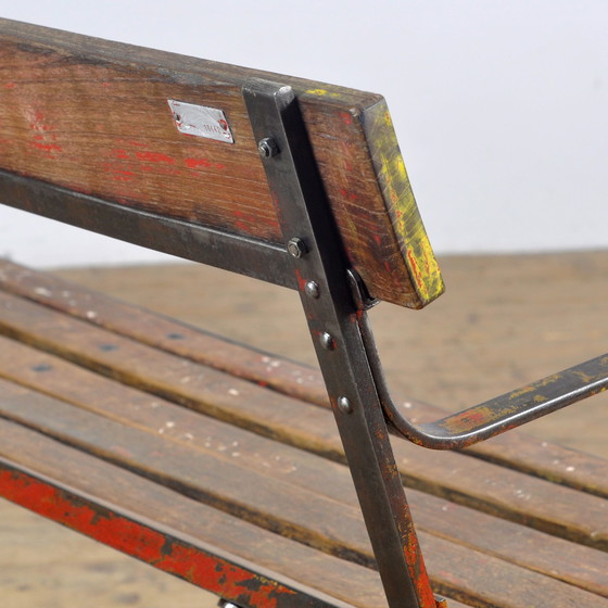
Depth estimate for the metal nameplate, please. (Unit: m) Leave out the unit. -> 1.43
